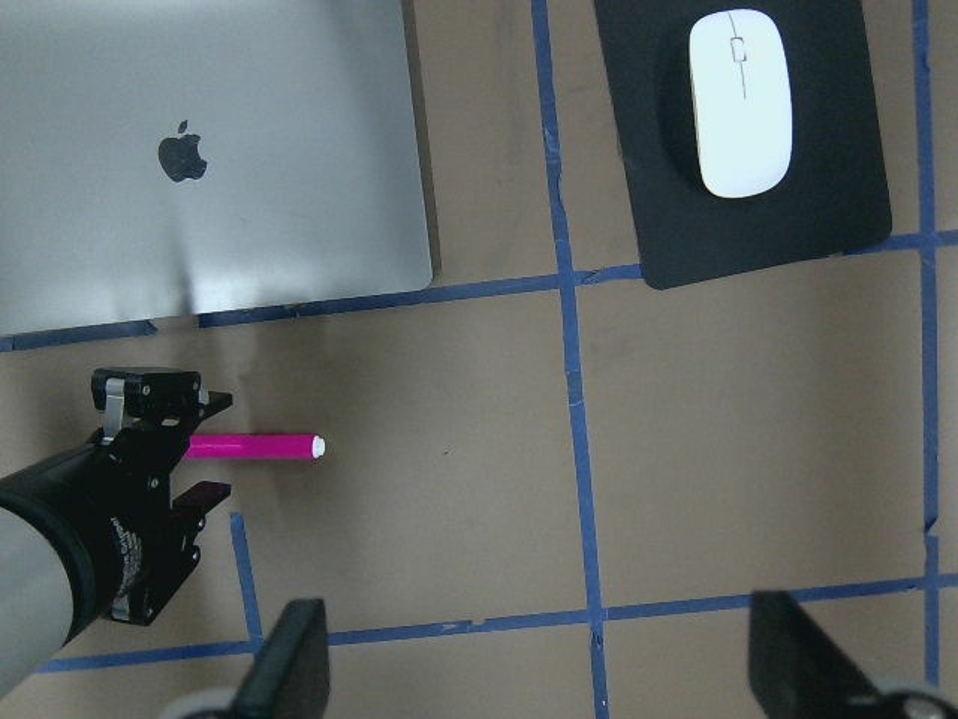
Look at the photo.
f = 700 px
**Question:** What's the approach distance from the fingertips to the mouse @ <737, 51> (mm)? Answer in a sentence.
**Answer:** To be level with the mouse @ <737, 51>, the gripper must still advance 283 mm.

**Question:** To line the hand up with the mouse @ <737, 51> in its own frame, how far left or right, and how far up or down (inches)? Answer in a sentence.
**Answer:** To center the mouse @ <737, 51> on the tool axis, the gripper moves 5.5 in right and 8.4 in up.

